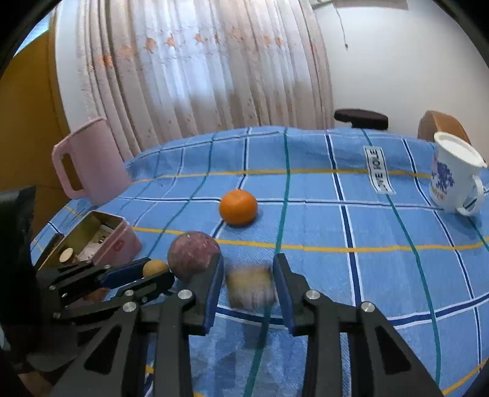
Suppose a radar at the camera lens pinged once. Would the echo off the pink jug arrive after the echo off the orange near (238, 205)?
a) no
b) yes
b) yes
Which side of the pink jug would I tap, right or left as seen in the image, to move it farther from the orange near (238, 205)?
a) left
b) right
b) right
Putting the pink jug into the spot the purple round fruit near (191, 251) currently occupies means moving it which way in the image, right or left?
a) left
b) right
b) right
